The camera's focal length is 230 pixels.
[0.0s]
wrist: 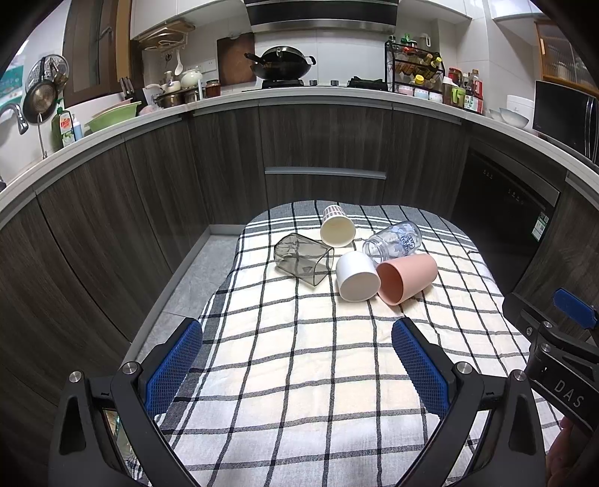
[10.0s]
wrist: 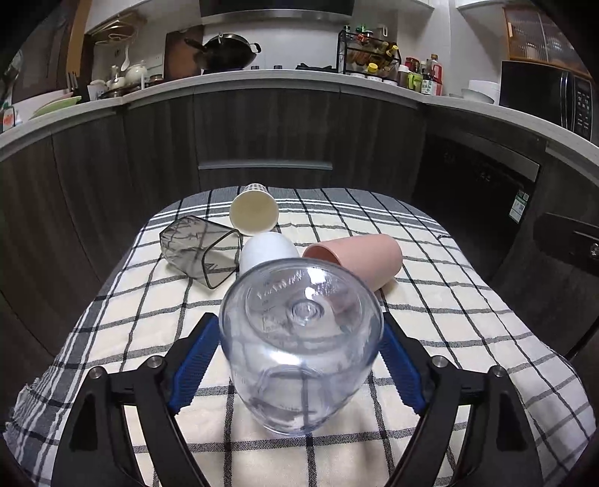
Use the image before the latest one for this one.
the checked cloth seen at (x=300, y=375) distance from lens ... 11.0 in
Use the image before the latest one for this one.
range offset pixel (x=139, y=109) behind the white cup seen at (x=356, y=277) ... 23.6 in
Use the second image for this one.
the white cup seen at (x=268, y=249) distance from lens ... 8.6 in
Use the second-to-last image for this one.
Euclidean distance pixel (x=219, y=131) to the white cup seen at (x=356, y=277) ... 39.9 in
